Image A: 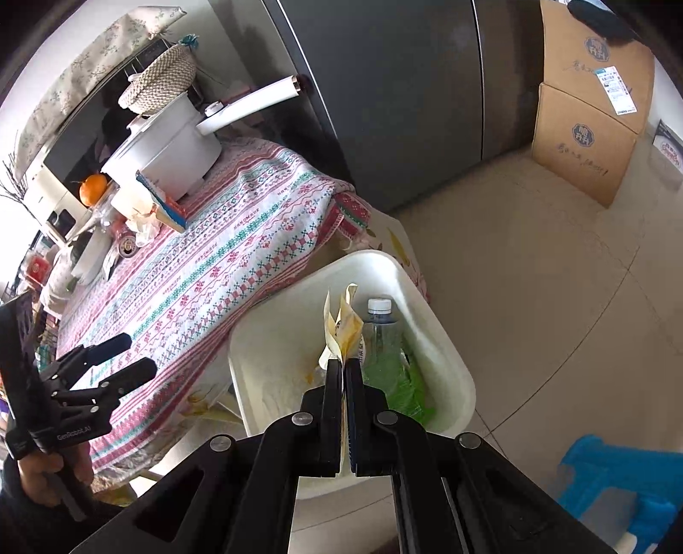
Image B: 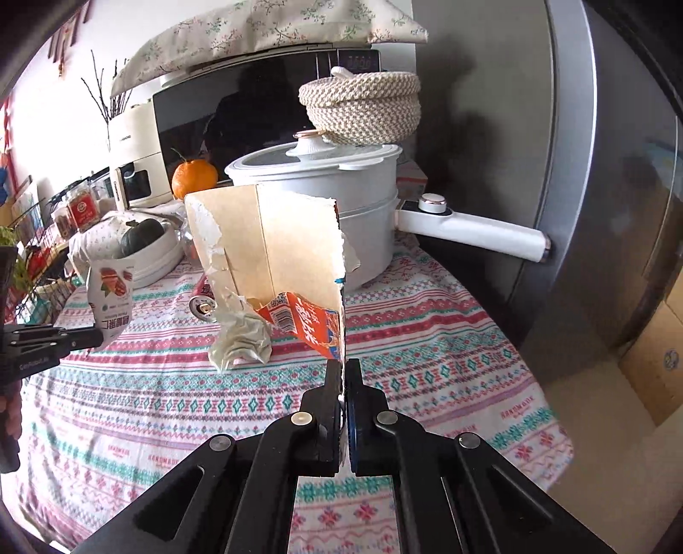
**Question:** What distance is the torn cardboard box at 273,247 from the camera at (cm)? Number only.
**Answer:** 15.4

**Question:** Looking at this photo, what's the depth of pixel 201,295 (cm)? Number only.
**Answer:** 29.7

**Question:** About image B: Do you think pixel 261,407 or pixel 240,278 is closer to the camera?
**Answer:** pixel 240,278

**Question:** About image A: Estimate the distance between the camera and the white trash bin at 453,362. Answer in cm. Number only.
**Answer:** 21.0

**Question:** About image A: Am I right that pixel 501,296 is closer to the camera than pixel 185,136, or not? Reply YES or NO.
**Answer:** NO

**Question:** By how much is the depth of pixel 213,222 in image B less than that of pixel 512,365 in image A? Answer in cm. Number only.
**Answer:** 24.1

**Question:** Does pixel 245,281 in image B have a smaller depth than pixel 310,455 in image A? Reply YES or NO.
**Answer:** NO

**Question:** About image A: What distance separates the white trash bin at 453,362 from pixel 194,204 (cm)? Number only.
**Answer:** 46.6

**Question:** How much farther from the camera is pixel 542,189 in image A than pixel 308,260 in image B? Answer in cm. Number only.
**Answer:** 44.6

